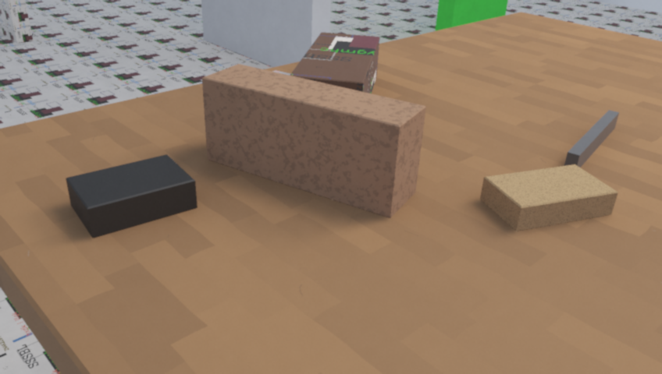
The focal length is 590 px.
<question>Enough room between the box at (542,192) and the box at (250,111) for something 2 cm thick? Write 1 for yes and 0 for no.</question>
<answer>1</answer>
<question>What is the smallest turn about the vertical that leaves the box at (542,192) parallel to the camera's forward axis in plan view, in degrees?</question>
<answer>70</answer>
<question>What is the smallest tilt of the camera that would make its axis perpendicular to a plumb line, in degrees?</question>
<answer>28</answer>
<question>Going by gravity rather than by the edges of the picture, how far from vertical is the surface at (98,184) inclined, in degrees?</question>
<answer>90</answer>
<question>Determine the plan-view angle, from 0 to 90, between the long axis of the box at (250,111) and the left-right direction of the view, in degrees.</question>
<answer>30</answer>
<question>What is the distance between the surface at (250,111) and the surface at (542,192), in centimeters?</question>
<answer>19</answer>
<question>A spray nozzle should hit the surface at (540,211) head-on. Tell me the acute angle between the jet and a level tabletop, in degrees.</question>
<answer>0</answer>
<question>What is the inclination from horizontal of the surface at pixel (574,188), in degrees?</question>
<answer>0</answer>
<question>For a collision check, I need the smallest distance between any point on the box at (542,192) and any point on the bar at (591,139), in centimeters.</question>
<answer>2</answer>
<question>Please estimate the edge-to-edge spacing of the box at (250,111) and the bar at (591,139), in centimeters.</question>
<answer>12</answer>
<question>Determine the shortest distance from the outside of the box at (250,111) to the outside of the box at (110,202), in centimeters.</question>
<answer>4</answer>
